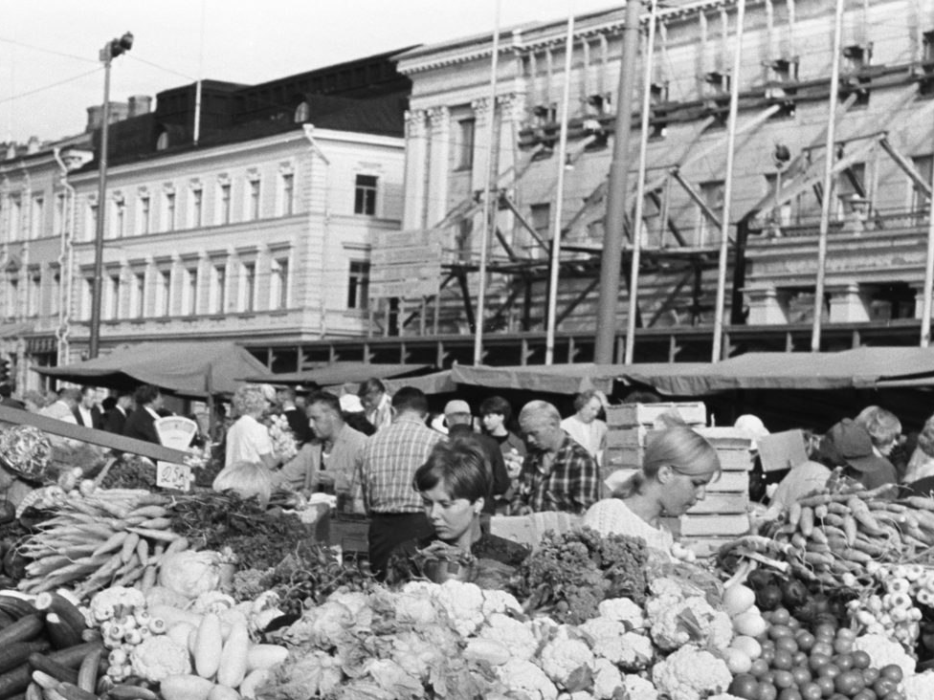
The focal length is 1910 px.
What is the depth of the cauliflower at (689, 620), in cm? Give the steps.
Opposite edges: (650, 624), (731, 622)
True span: about 23.0 cm
Apparent span = sqrt((731 - 650)^2 + (624 - 622)^2) = 81 px
Distance = focal length * true span / apparent span = 1910 * 23.0 / 81 = 542.3 cm
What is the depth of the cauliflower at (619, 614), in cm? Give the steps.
Opposite edges: (600, 603), (645, 624)
True span: about 14.6 cm
Apparent span = sqrt((645 - 600)^2 + (624 - 603)^2) = 50 px
Distance = focal length * true span / apparent span = 1910 * 14.6 / 50 = 557.7 cm
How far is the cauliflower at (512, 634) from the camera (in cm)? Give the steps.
Opposite edges: (487, 619), (537, 650)
True span: about 16.6 cm
Apparent span = sqrt((537 - 487)^2 + (650 - 619)^2) = 59 px
Distance = focal length * true span / apparent span = 1910 * 16.6 / 59 = 537.4 cm
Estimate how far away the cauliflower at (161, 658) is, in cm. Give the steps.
Opposite edges: (130, 658), (190, 658)
True span: about 15.9 cm
Apparent span = 190 - 130 = 60 px
Distance = focal length * true span / apparent span = 1910 * 15.9 / 60 = 506.1 cm
